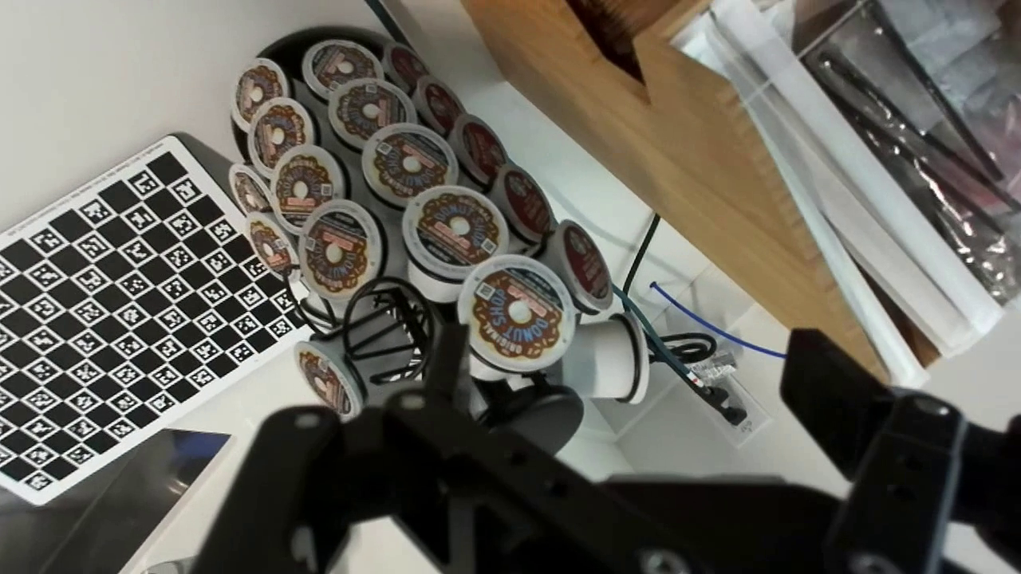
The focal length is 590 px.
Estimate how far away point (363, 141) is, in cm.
33.4
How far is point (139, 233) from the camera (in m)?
0.45
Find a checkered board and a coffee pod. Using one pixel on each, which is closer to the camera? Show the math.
Checkered board: pixel (147, 313), depth: about 47.9 cm
Coffee pod: pixel (455, 232), depth: about 27.2 cm
Compare the depths: 27.2 < 47.9
Closer to the camera: coffee pod
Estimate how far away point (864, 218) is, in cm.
27.0
